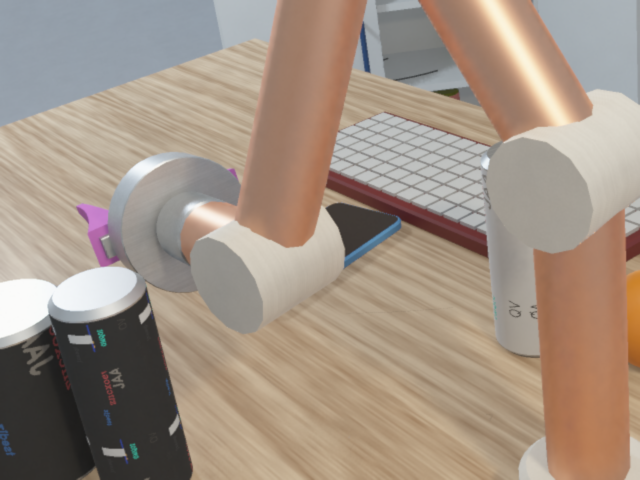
[INFO] point (x=114, y=170) distance to camera: 107.8 centimetres
[INFO] camera-nearest of point (x=453, y=130) and the can at pixel (x=119, y=375): the can at pixel (x=119, y=375)
[INFO] depth to point (x=568, y=269): 47.3 centimetres
